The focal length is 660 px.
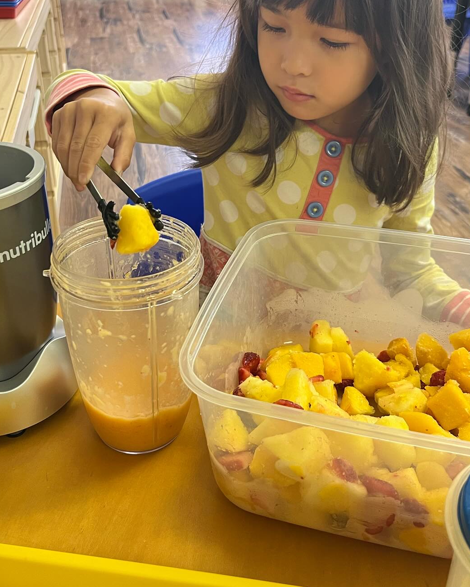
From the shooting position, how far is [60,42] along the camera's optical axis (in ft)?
11.6

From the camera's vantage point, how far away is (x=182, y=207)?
1.18 metres

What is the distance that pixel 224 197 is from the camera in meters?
1.03

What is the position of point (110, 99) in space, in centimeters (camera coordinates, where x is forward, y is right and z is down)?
(76, -15, -23)

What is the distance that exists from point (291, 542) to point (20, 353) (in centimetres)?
27

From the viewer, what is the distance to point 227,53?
0.93 m

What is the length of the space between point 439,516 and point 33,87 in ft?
4.27

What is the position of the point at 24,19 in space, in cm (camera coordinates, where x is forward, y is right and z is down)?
(185, -61, -79)

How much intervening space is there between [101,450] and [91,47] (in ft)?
14.2

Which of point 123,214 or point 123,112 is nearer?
point 123,214

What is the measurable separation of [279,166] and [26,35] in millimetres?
1031

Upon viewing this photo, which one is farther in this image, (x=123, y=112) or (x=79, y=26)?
(x=79, y=26)

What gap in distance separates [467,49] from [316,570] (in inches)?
182

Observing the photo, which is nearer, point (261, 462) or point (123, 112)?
point (261, 462)

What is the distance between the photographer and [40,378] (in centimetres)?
58

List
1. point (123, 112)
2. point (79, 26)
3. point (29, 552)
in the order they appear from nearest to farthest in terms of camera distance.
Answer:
point (29, 552) → point (123, 112) → point (79, 26)

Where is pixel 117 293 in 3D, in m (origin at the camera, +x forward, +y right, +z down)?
(0.51, -0.09, 0.00)

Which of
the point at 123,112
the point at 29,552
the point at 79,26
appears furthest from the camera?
the point at 79,26

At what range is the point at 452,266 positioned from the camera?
2.41ft

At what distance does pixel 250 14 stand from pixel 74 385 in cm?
51

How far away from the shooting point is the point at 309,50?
0.73 m

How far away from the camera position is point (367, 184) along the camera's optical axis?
3.07 ft

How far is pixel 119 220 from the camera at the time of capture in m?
0.53
